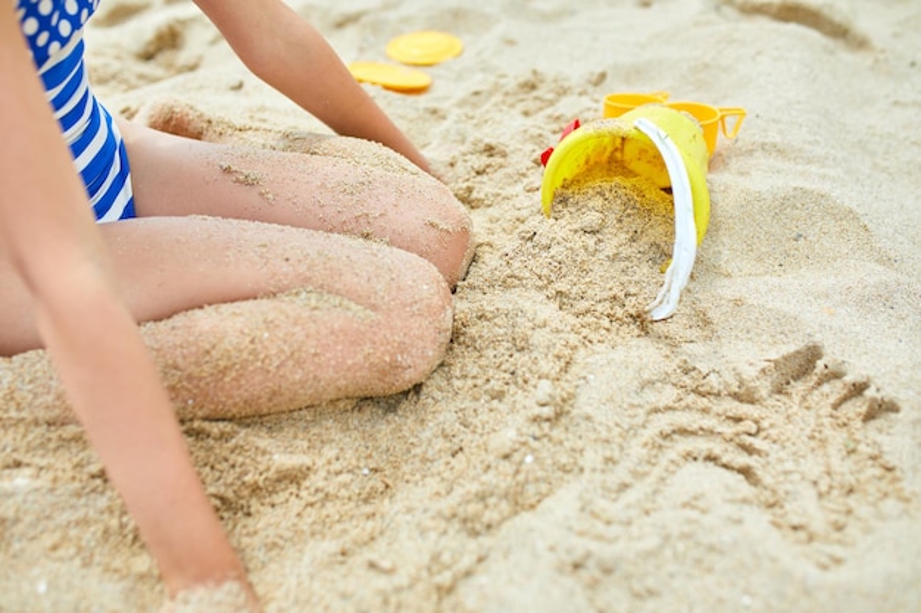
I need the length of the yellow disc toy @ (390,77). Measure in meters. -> About 0.085 m
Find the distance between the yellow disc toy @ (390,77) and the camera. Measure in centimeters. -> About 123.0 cm
